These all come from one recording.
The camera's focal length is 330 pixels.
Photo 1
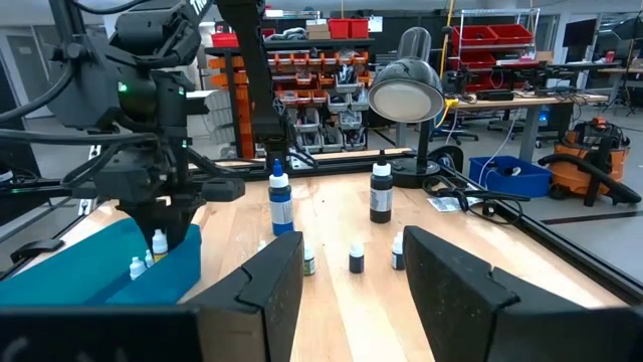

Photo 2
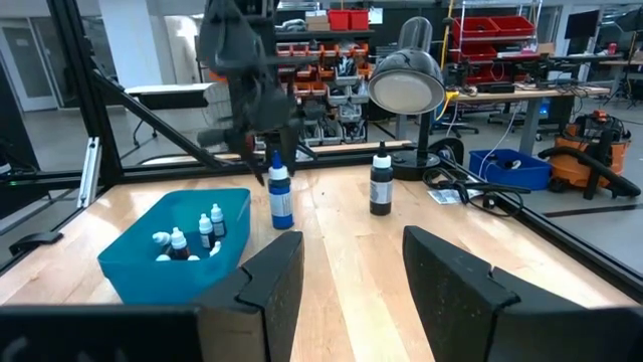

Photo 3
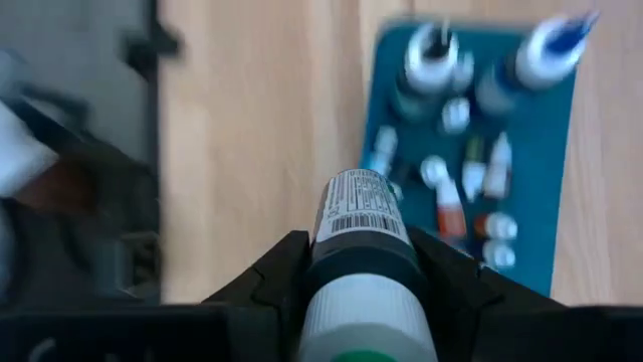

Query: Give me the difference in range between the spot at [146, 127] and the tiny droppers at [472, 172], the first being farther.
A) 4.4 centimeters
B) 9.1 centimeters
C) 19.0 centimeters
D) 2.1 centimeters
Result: A)
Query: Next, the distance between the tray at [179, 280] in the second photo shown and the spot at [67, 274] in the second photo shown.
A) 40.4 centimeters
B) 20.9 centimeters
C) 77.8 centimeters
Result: B)
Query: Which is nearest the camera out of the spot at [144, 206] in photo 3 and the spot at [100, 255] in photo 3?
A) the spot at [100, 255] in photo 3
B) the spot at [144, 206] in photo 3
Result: A)
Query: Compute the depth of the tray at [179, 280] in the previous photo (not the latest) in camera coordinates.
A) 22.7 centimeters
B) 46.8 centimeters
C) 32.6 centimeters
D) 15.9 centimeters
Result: C)
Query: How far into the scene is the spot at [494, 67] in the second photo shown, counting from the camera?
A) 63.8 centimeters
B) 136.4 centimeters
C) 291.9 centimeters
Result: C)
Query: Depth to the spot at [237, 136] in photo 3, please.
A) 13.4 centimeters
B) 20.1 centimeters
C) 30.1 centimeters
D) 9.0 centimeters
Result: C)
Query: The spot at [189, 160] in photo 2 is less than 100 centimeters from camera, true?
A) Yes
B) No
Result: A)
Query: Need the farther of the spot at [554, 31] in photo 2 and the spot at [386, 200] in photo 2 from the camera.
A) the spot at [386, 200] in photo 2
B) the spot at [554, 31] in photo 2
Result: B)
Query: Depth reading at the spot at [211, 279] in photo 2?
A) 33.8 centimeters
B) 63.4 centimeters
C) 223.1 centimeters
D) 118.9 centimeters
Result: A)
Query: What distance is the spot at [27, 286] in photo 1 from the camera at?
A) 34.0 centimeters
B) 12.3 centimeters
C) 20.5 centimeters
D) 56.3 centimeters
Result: A)
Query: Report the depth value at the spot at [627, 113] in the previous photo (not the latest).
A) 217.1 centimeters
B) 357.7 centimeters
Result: B)
